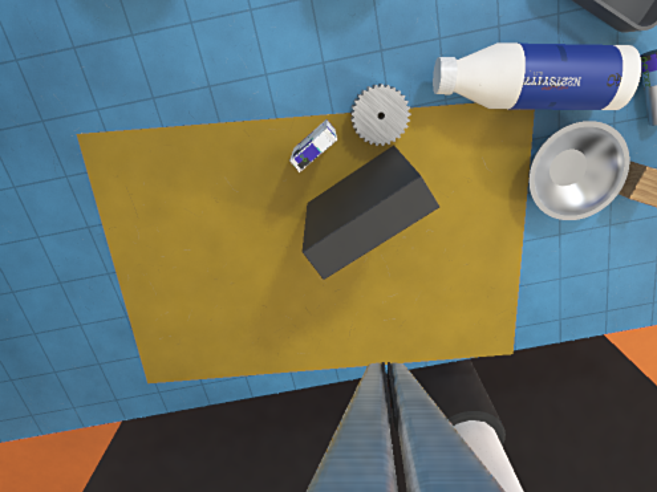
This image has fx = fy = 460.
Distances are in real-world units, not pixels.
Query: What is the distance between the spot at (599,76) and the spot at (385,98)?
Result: approximately 0.174 m
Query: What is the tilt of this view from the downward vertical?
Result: approximately 21°
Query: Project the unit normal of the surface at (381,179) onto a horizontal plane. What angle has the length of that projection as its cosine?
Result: approximately 0°
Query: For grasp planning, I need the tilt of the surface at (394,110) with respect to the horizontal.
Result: approximately 0°
